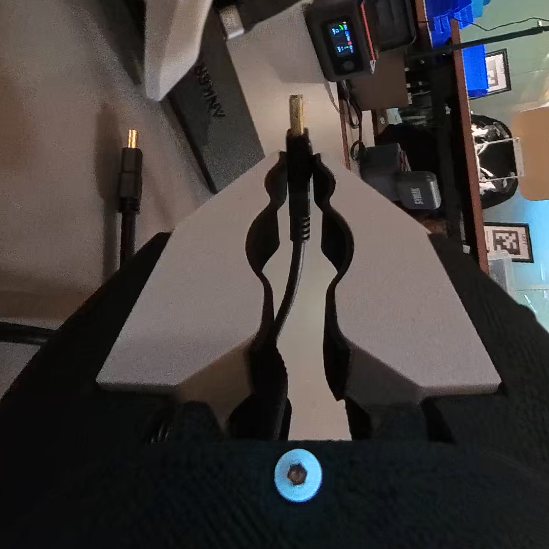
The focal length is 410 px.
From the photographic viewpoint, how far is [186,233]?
9.8 cm

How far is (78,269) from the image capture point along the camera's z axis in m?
0.144

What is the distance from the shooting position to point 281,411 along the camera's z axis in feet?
0.656

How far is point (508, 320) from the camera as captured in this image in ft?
0.247

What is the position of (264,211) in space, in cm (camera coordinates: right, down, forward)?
(-0.2, -1.7, 10.3)

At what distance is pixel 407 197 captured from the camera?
496mm

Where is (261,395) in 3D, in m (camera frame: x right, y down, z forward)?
(-0.005, 0.050, 0.200)

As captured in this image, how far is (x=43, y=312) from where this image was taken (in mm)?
134

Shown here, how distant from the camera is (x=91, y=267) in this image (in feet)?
0.486

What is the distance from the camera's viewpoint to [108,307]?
0.083 m

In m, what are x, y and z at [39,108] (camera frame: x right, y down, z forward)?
(-0.075, -0.054, 0.127)

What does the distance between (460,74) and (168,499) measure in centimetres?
170.8

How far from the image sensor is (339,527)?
5.2cm
